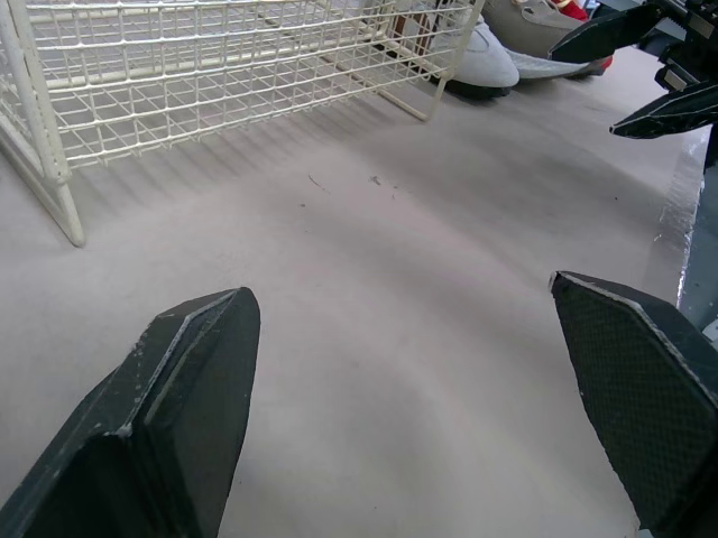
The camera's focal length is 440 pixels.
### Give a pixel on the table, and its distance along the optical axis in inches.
393,280, 7 inches

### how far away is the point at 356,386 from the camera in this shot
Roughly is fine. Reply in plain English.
The distance between the lens and the point at 356,386 is 6 inches.

